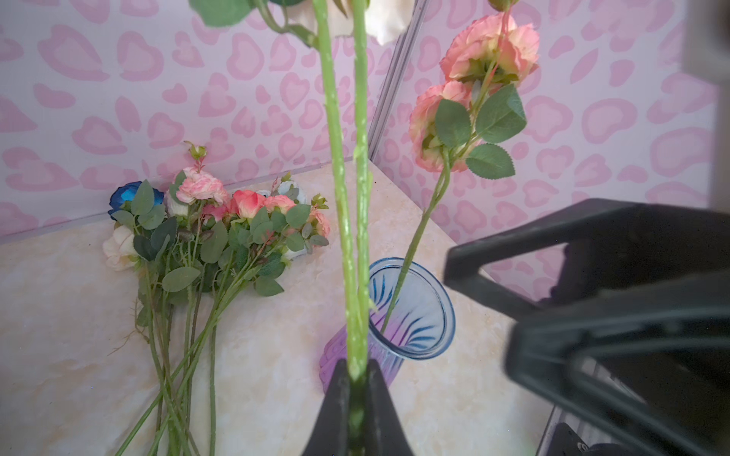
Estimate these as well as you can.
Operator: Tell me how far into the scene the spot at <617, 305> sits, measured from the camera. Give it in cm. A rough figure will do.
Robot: Around 6 cm.
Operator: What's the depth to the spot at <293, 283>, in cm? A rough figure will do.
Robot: Roughly 47 cm.
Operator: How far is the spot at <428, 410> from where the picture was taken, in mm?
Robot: 398 mm, roughly.
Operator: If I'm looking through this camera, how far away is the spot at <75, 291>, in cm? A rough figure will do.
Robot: Somewhere near 37 cm.
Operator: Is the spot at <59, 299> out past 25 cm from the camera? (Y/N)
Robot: Y
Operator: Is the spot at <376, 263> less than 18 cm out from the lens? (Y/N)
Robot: N
